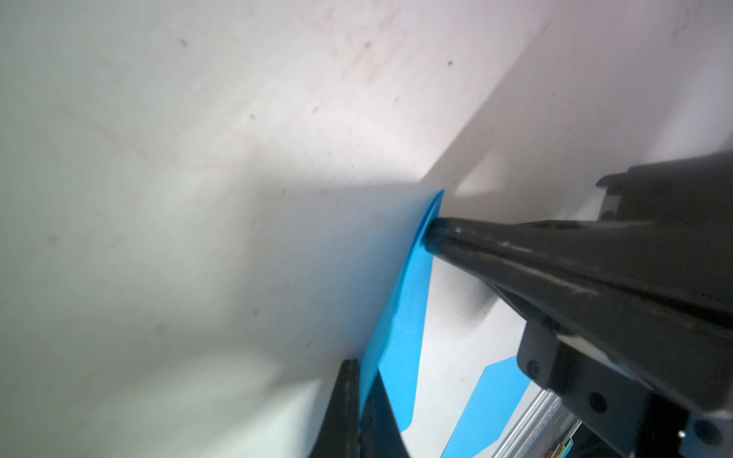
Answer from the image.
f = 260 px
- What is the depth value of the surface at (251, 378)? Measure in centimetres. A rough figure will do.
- ~8 centimetres
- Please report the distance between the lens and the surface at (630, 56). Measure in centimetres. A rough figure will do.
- ~11 centimetres
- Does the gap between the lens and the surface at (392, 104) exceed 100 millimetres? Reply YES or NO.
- NO
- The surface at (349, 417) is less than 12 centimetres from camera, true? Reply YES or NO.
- YES
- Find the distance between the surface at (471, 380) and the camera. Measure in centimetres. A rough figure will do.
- ~17 centimetres
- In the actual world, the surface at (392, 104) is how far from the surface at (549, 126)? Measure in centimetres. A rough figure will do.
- ~8 centimetres
